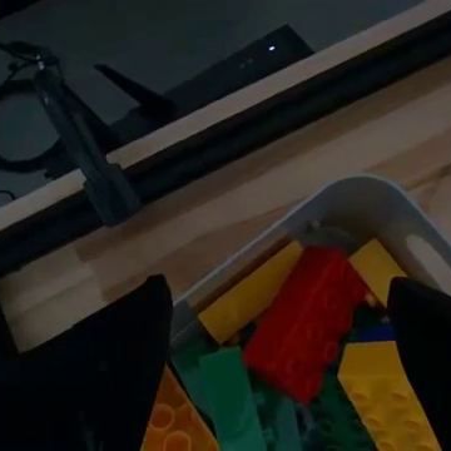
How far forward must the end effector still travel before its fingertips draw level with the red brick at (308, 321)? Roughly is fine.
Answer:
2 inches
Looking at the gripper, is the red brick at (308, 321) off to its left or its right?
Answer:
right
